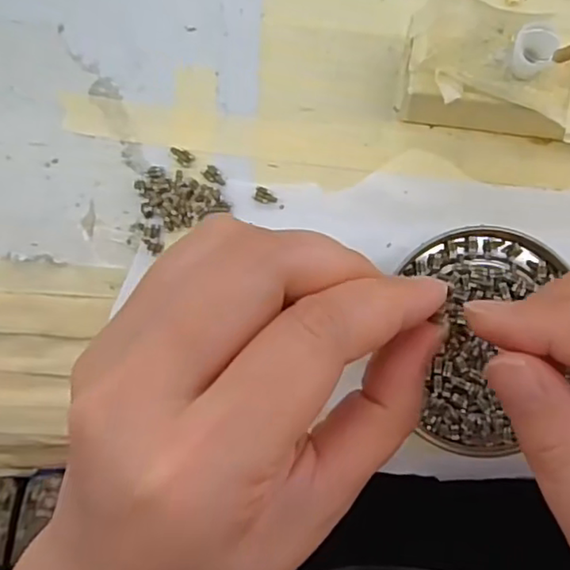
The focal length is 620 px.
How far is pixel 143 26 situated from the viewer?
244mm

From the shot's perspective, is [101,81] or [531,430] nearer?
[531,430]

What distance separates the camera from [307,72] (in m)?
0.235

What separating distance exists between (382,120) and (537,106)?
0.061 m

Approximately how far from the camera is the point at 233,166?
238 millimetres

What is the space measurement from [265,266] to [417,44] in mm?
101

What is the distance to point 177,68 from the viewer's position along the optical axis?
24.1 centimetres

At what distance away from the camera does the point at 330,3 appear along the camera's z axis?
9.24 inches

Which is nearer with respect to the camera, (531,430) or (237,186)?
(531,430)

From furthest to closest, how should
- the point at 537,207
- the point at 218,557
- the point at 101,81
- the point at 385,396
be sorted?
the point at 101,81
the point at 537,207
the point at 385,396
the point at 218,557

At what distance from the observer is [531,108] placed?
192 millimetres

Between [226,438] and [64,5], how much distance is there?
0.194m

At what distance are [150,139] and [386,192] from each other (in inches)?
3.55

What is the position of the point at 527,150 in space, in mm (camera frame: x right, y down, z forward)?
(93, -52, 222)

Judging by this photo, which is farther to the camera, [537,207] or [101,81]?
[101,81]

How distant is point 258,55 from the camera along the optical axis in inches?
9.38

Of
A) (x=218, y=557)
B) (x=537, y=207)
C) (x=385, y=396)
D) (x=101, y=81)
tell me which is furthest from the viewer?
(x=101, y=81)

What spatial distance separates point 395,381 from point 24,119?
6.87 inches

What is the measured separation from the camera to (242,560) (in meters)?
0.144

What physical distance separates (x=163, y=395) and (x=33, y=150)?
0.150 m

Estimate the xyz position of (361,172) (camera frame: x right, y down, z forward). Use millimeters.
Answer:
(30, -43, 231)

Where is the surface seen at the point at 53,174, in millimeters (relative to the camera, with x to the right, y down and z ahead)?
(-81, -42, 247)

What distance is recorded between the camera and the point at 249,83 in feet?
0.781
